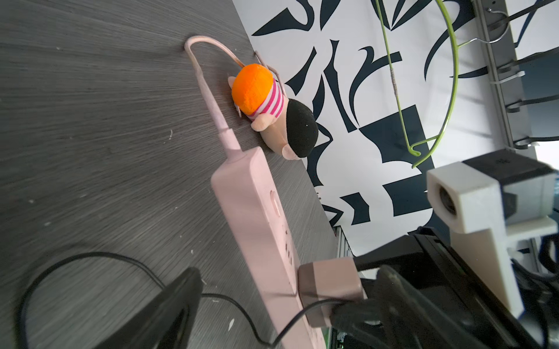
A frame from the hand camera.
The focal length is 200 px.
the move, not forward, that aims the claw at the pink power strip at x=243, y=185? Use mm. Left: 21mm / up: 34mm
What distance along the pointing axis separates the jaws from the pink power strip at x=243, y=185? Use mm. 25mm
